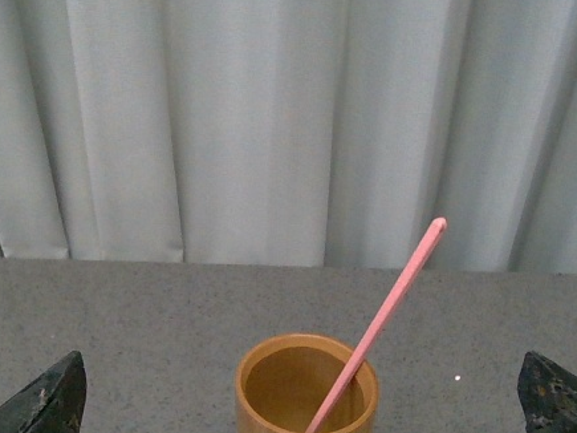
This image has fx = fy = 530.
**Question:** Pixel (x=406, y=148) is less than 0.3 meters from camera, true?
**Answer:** no

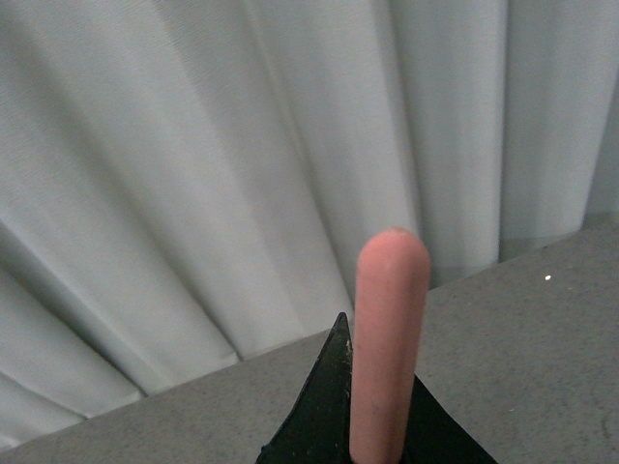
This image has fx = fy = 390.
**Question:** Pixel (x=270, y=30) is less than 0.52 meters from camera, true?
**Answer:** yes

